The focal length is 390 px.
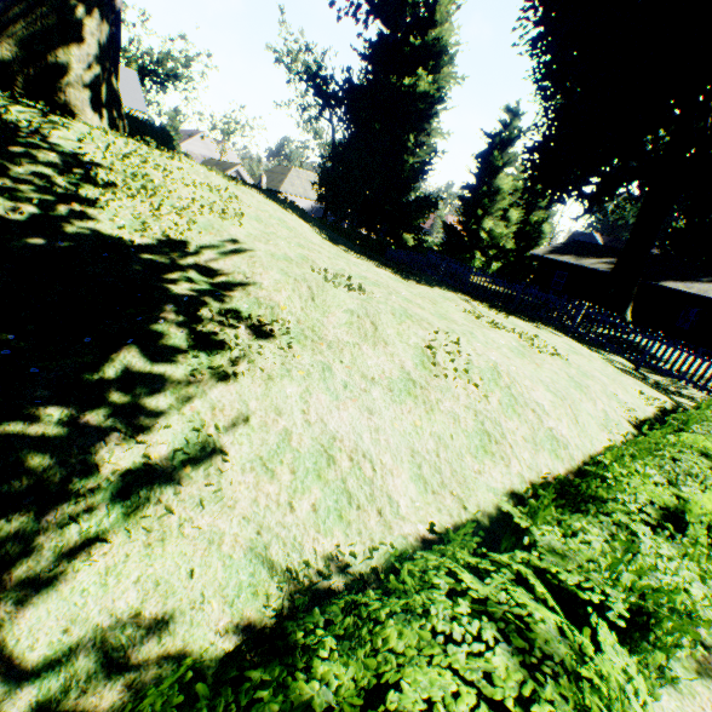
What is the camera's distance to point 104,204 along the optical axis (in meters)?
7.61

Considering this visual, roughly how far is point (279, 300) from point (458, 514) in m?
4.30

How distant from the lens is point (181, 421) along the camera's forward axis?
14.6 ft

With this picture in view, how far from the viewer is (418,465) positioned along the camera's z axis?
5.50 m

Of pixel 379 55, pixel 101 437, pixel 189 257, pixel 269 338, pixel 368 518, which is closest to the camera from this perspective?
pixel 101 437

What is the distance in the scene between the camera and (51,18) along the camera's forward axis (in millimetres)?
9052

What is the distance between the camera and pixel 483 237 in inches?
1542

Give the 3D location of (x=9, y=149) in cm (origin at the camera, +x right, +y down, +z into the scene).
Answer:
(-688, -410, 740)

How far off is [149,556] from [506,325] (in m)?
10.3

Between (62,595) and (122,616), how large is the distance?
526mm

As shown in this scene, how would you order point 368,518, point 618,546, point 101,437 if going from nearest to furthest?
point 618,546
point 101,437
point 368,518

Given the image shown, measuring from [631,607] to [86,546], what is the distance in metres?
4.14

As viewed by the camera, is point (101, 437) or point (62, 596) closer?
point (62, 596)

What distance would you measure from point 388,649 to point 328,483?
8.83 ft

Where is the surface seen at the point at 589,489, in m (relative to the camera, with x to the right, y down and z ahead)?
(2.06, 1.18, 3.51)

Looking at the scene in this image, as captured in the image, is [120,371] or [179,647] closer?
[179,647]

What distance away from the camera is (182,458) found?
166 inches

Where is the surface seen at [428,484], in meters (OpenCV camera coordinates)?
(0.98, 1.77, 5.40)

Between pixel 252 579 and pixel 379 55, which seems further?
pixel 379 55

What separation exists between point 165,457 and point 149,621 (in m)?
1.52

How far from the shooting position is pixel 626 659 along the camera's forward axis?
189cm

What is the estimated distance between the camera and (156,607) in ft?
10.4

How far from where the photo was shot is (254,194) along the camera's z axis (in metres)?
13.1
